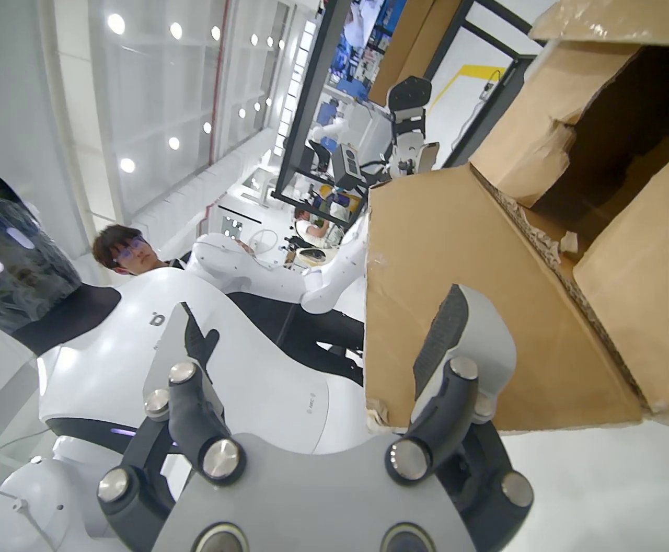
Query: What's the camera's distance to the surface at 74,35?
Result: 219.3 cm
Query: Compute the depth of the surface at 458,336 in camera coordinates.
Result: 8.1 cm
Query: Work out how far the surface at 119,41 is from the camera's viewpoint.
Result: 261.7 cm
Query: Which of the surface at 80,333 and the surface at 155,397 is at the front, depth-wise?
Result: the surface at 155,397
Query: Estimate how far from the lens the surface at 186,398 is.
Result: 7.5 cm
